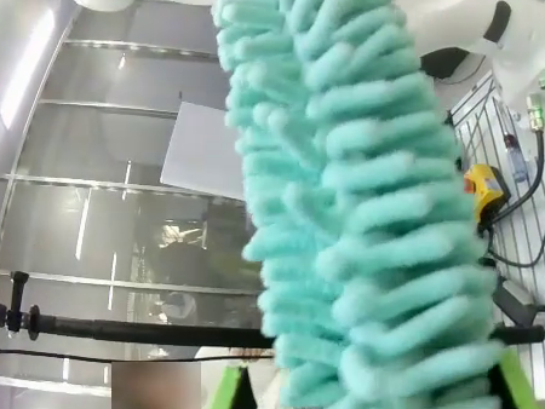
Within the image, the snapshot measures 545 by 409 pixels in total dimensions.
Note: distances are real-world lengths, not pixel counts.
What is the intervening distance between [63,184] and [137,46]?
1219 millimetres

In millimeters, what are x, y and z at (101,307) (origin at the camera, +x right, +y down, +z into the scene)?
(-988, 570, 2343)

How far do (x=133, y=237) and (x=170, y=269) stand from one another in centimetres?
29.1

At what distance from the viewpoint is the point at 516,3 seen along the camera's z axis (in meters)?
0.409

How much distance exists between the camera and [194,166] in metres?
0.627

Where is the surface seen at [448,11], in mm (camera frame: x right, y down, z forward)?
(179, -207, 407)

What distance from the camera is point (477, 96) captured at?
700 mm

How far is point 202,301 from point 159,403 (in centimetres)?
120.9

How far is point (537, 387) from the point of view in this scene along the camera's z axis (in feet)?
1.599

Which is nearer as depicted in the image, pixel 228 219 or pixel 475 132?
pixel 475 132

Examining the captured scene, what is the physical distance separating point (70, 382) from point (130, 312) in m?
0.532

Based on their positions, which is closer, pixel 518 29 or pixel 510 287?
pixel 518 29

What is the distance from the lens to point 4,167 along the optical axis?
98.35 inches

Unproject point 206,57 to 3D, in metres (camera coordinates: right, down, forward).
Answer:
(-0.512, -1.122, 3.219)

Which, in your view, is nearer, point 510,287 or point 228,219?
point 510,287

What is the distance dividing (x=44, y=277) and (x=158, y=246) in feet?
2.357

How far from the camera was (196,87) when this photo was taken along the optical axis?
10.180 feet

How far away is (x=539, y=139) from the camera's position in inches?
19.64

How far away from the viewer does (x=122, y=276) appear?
244.4cm

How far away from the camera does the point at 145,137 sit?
9.274 feet

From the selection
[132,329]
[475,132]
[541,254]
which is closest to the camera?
[132,329]

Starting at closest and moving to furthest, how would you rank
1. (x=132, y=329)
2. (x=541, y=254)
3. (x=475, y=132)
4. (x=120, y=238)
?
(x=132, y=329) < (x=541, y=254) < (x=475, y=132) < (x=120, y=238)

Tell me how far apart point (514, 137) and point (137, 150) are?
2521mm
